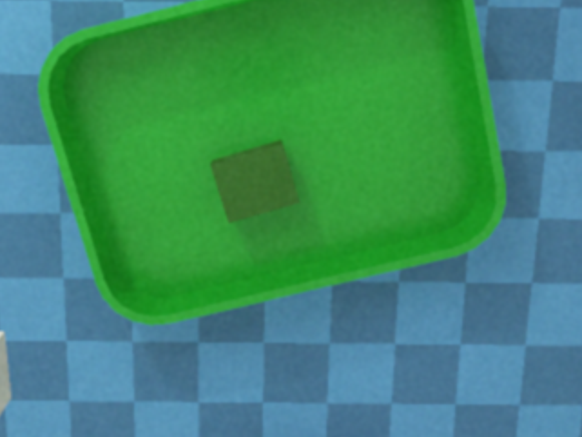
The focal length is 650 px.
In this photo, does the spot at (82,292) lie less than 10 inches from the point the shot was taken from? No.
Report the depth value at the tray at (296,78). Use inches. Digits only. 16.2
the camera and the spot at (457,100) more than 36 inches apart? No.
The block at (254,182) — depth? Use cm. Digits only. 40.7
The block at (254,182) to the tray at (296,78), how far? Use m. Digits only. 0.072
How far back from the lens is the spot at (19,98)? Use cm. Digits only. 40.7
